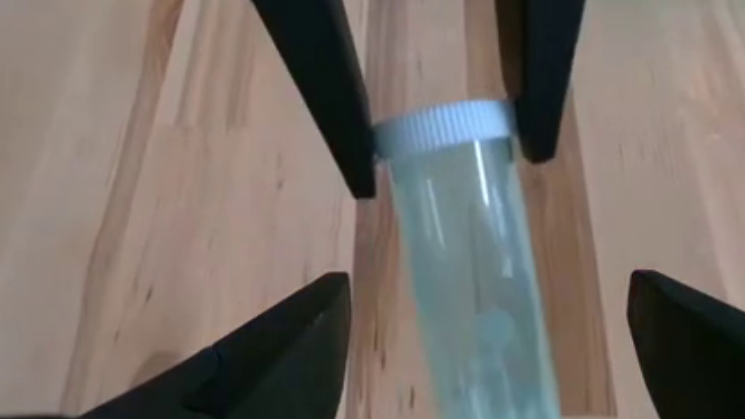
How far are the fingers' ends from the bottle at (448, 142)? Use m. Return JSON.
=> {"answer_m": 0.031}
